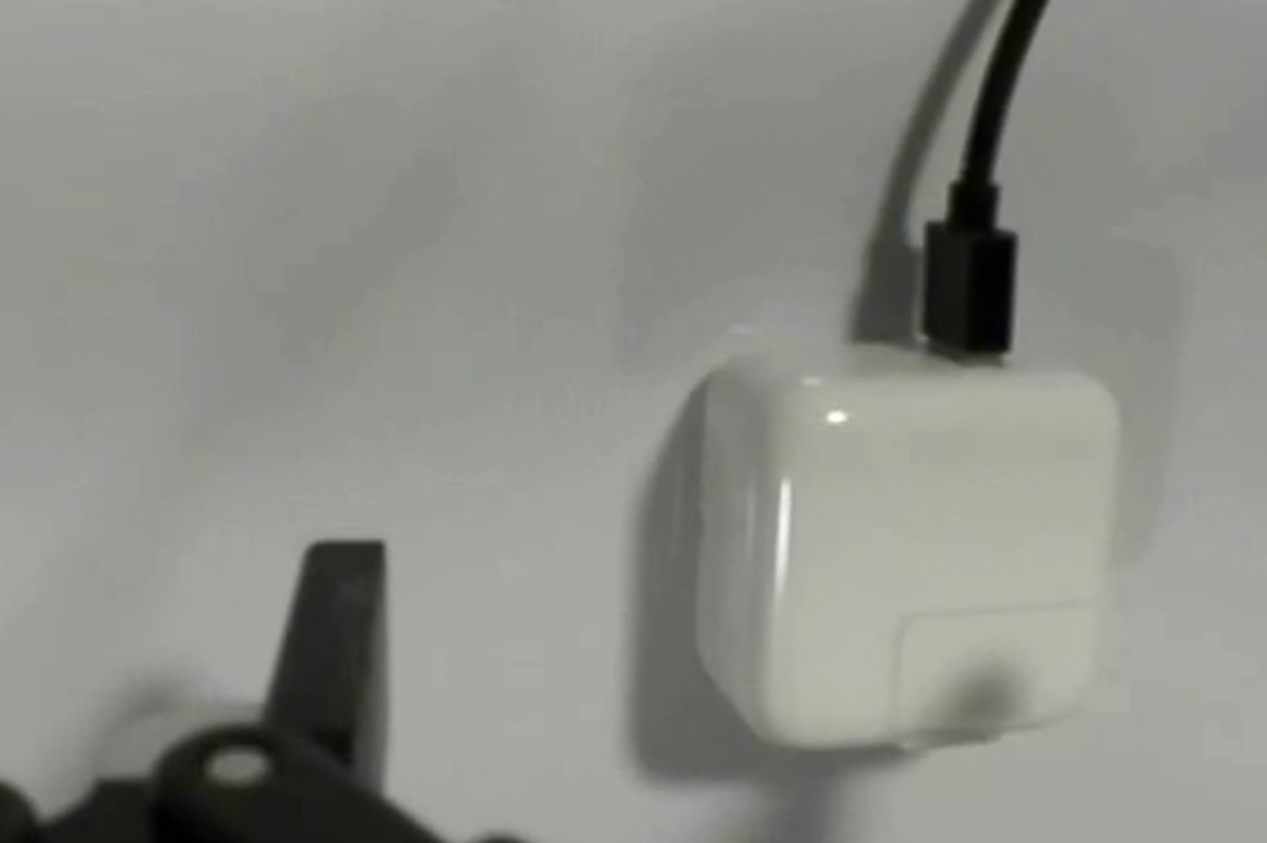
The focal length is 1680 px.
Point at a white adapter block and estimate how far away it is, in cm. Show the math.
Location: (903, 470)
Edges: (700, 545), (1108, 551)
Size in the image = sqrt((1108 - 700)^2 + (551 - 545)^2) = 408 px
Real size ≈ 5.0 cm
Distance = focal length * real size / size in the image = 1680 * 5.0 / 408 = 20.6 cm
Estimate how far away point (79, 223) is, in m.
0.20
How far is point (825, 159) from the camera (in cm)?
21.2
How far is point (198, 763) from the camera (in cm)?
11.4
